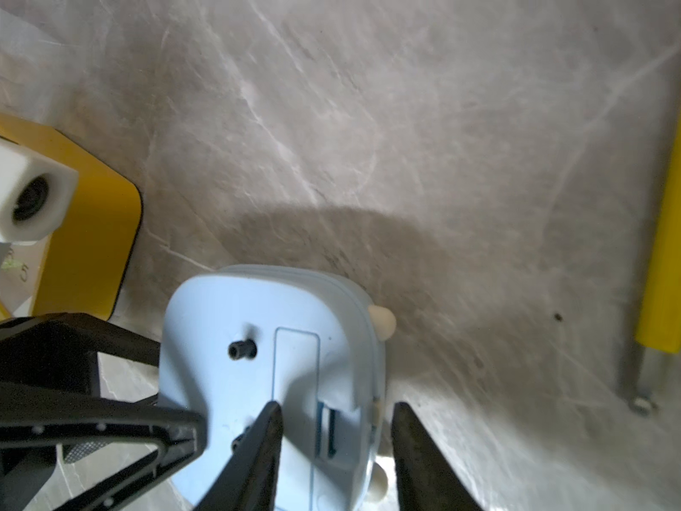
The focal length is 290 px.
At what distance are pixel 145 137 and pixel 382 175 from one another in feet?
0.53

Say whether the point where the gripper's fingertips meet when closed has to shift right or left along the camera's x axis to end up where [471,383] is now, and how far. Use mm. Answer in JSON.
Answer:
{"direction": "right", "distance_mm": 51}

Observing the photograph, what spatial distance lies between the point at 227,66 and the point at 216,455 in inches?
6.98

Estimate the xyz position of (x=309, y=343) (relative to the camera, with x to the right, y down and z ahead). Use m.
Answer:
(-0.010, 0.026, 0.093)

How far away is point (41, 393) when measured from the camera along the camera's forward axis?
0.09 meters

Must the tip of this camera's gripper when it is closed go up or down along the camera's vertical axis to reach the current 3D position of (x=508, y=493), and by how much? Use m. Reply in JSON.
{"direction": "down", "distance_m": 0.031}

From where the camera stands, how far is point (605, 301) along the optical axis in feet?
0.32

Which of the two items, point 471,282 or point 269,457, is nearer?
point 269,457

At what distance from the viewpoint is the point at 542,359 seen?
103 millimetres

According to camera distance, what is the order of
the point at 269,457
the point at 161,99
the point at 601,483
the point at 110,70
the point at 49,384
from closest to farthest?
the point at 269,457 < the point at 601,483 < the point at 49,384 < the point at 161,99 < the point at 110,70

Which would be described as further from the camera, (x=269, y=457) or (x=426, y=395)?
(x=426, y=395)

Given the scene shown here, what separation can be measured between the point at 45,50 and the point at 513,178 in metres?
0.36

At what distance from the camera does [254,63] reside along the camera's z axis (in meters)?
0.15

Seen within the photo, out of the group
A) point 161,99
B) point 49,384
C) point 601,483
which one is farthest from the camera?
point 161,99

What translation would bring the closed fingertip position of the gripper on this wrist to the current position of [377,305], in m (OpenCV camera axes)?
(0.015, -0.032, 0.019)

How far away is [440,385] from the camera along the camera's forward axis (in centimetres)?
11.6

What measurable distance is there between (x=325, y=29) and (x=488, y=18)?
0.07 meters

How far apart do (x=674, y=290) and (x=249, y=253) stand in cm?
16.1

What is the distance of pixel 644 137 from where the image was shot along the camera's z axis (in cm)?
9.4

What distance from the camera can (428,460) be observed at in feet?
0.23

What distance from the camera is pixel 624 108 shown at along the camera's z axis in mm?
95

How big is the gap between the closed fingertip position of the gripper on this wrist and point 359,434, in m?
0.01

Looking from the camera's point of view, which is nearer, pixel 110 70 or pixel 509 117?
pixel 509 117

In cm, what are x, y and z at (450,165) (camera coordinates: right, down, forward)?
(4.4, -3.3, 11.5)

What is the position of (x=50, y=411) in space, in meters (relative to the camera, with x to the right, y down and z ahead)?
(-0.090, 0.045, 0.088)

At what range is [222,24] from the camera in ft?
0.53

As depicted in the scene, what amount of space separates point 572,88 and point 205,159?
0.17 m
